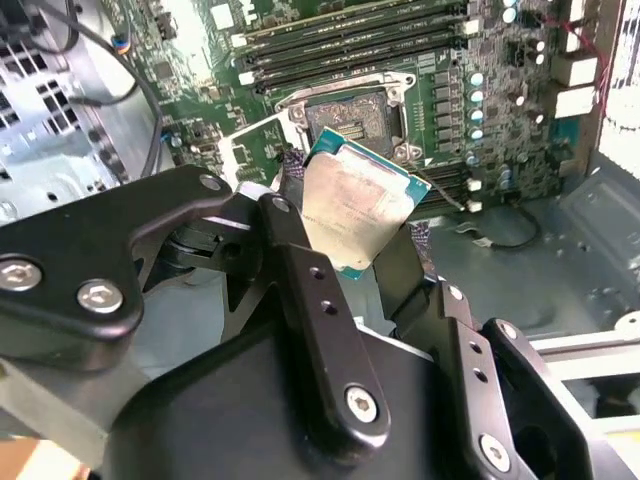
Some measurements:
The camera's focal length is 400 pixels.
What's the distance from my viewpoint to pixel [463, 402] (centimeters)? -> 7.4 cm.
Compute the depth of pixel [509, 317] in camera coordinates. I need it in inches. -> 9.7 in.
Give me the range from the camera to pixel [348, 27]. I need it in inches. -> 10.2 in.
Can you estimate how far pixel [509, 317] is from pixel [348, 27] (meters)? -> 0.212 m.
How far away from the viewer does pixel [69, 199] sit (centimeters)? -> 24.7 cm.
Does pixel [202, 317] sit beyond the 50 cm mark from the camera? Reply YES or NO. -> NO.
